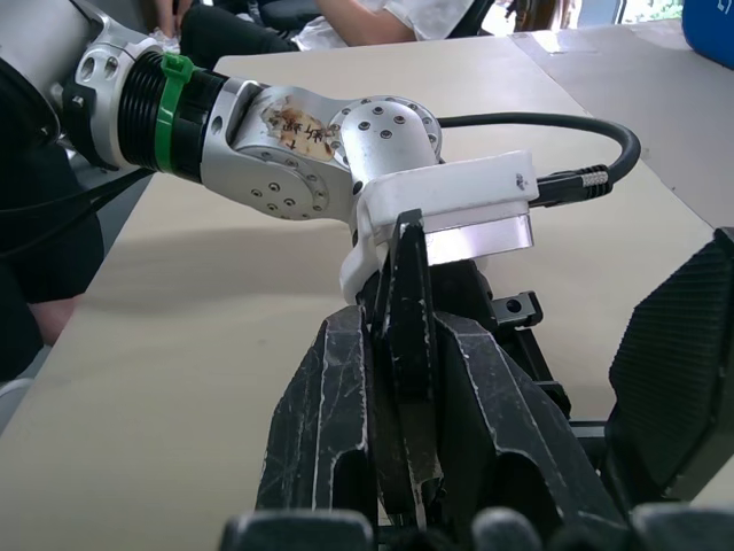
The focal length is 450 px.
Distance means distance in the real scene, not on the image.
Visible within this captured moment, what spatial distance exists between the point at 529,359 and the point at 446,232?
0.220 ft

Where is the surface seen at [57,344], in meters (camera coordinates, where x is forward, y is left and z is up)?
(0.245, 0.173, -0.041)

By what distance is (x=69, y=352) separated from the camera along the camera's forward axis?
240mm

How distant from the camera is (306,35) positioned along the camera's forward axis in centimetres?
127.3

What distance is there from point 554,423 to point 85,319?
274mm

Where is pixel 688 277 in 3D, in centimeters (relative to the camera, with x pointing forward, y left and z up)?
(7.2, -5.2, -0.1)

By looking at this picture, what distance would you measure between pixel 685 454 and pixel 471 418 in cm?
4.2

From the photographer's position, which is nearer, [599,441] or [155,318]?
[599,441]

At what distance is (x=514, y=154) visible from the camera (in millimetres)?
115

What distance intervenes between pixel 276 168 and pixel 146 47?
0.276 feet

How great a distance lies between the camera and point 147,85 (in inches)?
7.96

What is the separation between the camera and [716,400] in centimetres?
6.9

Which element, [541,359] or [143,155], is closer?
[541,359]

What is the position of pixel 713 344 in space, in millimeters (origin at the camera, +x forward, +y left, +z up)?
(68, -52, -11)

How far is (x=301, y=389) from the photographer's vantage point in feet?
0.221

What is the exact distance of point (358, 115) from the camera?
0.208m

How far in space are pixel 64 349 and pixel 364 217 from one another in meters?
0.208

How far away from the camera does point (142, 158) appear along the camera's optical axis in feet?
0.717

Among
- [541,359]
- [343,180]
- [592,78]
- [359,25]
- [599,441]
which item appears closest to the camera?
[599,441]

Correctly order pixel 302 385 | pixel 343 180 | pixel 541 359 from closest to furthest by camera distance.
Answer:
pixel 302 385 → pixel 541 359 → pixel 343 180

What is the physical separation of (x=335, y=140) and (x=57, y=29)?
13.2 cm

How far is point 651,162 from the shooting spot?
34.3cm

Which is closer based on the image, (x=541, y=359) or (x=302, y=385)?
(x=302, y=385)
